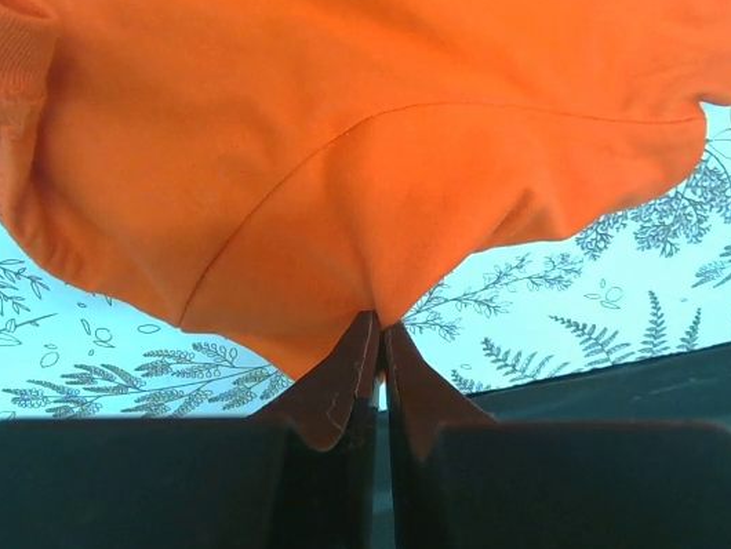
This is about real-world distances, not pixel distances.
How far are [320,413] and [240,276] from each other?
0.10m

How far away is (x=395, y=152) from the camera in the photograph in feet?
0.53

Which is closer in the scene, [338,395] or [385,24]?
[338,395]

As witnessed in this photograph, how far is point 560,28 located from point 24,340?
0.21m

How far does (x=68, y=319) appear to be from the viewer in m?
0.20

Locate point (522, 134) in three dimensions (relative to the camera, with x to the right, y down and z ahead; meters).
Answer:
(0.048, -0.043, 0.165)

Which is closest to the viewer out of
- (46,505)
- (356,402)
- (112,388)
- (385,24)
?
(46,505)

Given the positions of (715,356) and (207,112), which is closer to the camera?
(207,112)

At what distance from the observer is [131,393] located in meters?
0.22

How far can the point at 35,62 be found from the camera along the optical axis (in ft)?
0.45

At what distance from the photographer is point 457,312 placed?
0.703 ft

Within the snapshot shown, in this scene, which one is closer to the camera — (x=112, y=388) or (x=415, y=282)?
(x=415, y=282)

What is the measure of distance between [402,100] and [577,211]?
6.8 centimetres

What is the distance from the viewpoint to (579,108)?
0.17m

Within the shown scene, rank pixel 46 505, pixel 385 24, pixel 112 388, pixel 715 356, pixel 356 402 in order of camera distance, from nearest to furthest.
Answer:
pixel 46 505 < pixel 356 402 < pixel 385 24 < pixel 112 388 < pixel 715 356

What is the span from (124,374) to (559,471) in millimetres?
210

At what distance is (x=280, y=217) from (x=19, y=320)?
0.11 m

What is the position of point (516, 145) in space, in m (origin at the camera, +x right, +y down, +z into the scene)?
(0.047, -0.040, 0.164)

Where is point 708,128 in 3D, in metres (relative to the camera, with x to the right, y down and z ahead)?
(0.123, -0.052, 0.187)

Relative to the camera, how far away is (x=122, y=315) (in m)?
0.20

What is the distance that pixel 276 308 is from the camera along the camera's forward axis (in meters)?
0.17

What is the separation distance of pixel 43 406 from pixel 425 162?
0.577ft

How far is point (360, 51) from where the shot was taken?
0.506ft
